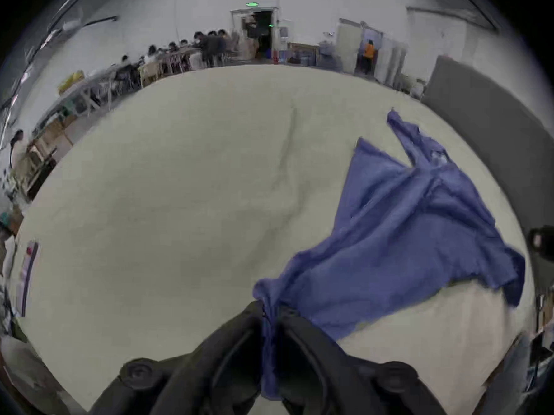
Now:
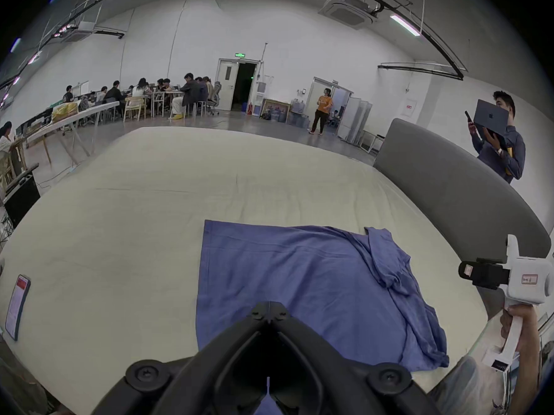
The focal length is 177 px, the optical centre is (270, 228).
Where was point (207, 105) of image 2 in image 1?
[228, 57]
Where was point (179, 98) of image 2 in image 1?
[196, 54]
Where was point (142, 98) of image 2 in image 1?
[156, 63]
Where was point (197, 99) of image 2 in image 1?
[216, 52]
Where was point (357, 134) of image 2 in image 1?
[396, 77]
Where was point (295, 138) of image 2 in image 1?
hidden
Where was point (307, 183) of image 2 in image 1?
[363, 101]
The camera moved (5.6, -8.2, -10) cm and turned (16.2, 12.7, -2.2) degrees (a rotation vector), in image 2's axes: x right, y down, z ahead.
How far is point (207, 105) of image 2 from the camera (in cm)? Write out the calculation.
Same point in image 1: (228, 57)
Lens distortion: too large to triangulate
Estimated depth ≈ 425.0 cm
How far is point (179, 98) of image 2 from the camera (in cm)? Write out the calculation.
Same point in image 1: (196, 54)
Lens distortion: too large to triangulate
Estimated depth ≈ 316.7 cm
